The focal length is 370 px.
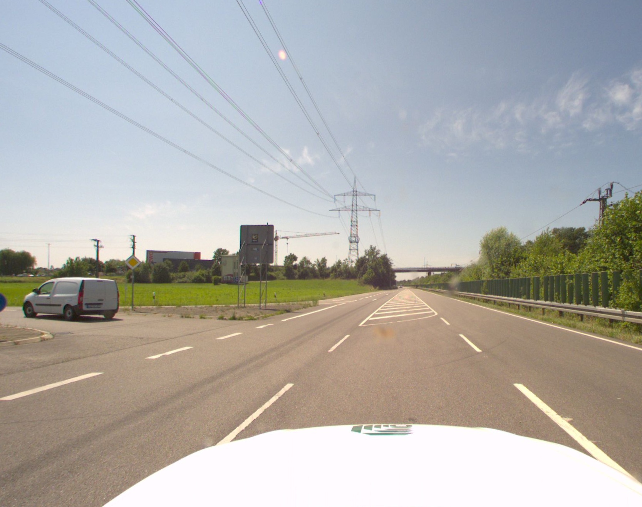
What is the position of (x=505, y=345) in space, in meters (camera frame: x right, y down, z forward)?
(4.58, 2.23, 8.53)

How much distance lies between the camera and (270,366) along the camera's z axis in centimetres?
732

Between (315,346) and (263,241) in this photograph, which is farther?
(263,241)

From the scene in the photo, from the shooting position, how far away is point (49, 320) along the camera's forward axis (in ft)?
56.7

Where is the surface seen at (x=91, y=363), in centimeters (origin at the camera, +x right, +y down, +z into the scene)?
(-464, 227, 836)

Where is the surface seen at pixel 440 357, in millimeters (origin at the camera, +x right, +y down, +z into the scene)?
(2504, 2140, 7351)

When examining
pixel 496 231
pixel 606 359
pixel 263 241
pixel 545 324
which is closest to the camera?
pixel 606 359

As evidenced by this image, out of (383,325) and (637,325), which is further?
(383,325)

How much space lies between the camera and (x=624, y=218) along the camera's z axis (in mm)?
14213

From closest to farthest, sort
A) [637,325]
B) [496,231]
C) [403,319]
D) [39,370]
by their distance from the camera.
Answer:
[39,370]
[637,325]
[403,319]
[496,231]

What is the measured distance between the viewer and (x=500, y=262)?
3376 centimetres

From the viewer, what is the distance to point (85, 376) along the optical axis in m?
7.14

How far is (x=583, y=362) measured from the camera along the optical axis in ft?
20.6

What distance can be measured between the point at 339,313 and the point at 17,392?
53.8ft

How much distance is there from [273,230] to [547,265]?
18232 millimetres

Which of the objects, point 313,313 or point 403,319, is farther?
point 313,313

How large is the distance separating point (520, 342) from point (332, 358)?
4.98m

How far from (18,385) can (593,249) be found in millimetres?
20625

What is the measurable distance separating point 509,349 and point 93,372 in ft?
28.1

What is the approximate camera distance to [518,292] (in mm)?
20781

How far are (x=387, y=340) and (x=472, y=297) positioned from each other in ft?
89.7

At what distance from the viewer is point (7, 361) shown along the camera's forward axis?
8648mm

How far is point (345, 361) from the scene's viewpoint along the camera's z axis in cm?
745
